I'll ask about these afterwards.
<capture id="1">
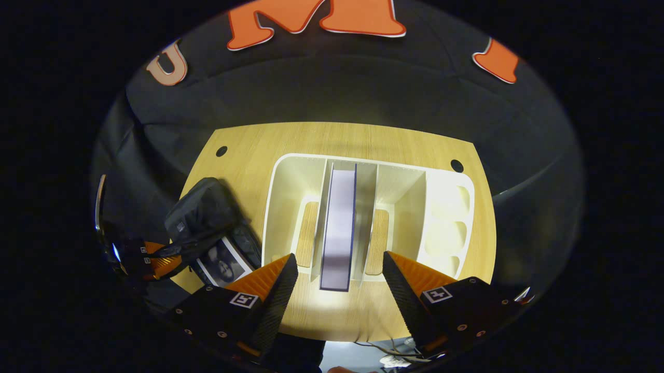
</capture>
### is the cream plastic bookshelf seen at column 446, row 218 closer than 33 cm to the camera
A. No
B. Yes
B

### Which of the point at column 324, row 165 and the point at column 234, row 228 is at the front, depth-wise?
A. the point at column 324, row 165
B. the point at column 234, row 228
A

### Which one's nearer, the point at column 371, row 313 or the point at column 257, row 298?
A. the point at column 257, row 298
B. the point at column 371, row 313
A

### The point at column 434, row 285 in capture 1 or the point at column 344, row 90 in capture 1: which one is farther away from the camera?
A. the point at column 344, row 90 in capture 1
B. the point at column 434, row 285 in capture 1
A

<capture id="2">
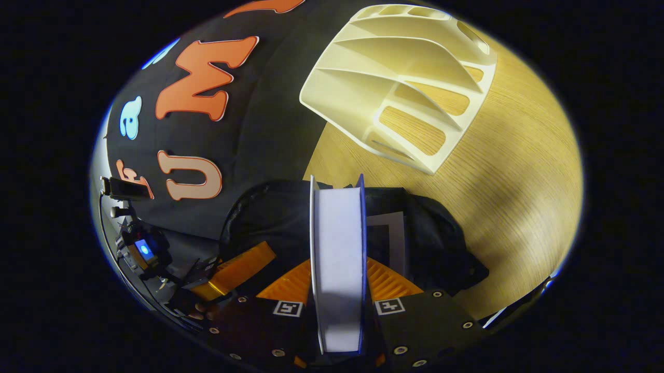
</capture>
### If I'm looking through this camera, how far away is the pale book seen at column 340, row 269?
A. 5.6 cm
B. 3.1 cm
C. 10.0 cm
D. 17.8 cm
C

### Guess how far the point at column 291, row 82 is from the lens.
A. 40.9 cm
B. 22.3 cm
A

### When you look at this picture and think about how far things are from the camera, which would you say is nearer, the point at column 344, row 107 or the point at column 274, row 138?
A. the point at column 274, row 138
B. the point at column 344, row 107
B

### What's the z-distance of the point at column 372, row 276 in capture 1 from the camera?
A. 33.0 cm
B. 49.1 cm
A

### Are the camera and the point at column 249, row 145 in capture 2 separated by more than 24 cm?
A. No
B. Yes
B

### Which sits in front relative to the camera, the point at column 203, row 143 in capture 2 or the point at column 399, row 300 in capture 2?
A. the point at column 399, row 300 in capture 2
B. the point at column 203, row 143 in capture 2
A

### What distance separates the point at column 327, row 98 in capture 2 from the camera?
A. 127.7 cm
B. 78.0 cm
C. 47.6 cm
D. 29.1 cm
D

